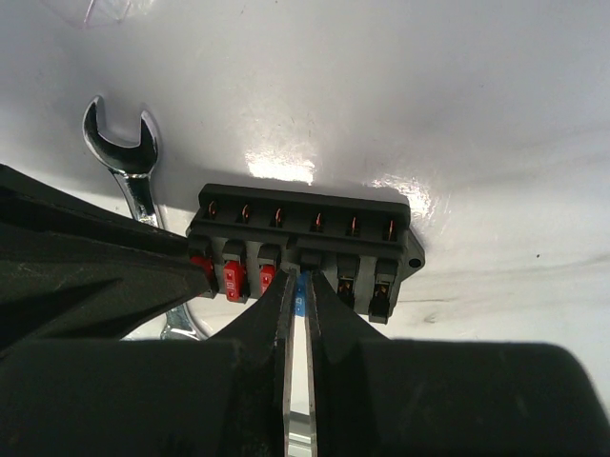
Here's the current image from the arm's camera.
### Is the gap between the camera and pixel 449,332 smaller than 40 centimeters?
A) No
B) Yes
B

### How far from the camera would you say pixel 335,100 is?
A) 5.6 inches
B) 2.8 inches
A

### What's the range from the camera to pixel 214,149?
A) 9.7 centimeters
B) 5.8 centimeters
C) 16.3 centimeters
C

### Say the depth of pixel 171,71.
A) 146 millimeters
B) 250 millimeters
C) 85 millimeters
A

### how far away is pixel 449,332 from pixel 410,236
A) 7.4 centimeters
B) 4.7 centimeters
A

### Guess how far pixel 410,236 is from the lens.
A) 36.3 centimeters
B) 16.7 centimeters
B

